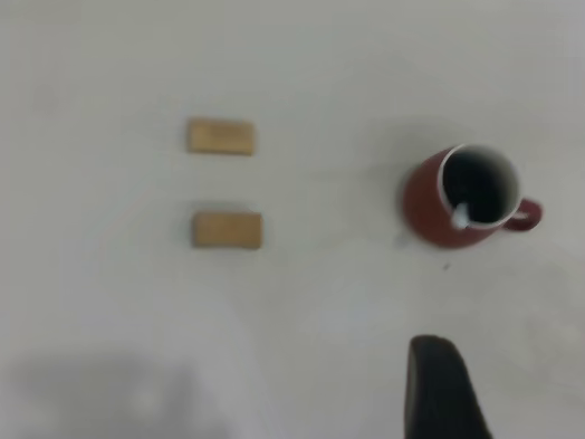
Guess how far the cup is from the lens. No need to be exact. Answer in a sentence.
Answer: The depth of the cup is 67 centimeters.
